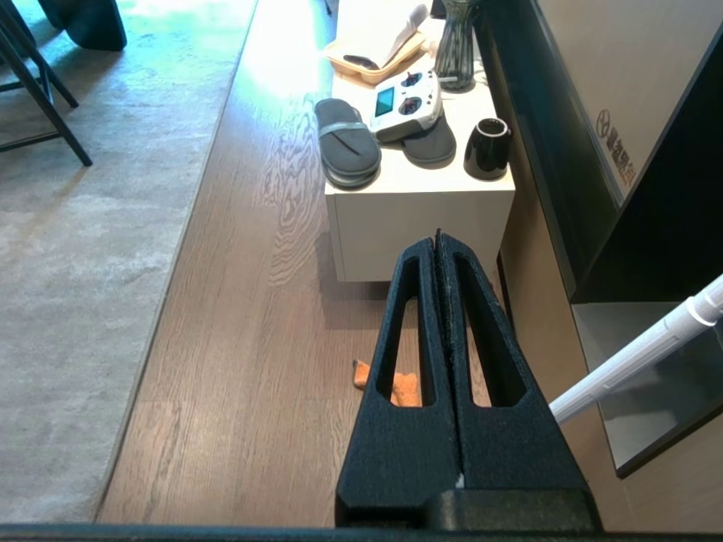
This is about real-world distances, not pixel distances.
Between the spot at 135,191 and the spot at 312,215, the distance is fifty-eight centimetres.
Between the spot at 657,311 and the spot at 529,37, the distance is sixty-two centimetres.
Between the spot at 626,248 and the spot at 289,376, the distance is seventy-nine centimetres.
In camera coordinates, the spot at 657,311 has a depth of seventy-nine centimetres.
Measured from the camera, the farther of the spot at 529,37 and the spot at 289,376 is the spot at 289,376.
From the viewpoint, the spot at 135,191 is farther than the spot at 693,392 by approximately eighty-five centimetres.
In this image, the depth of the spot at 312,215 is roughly one hundred forty-seven centimetres.
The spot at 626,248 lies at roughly seventy centimetres from the camera.
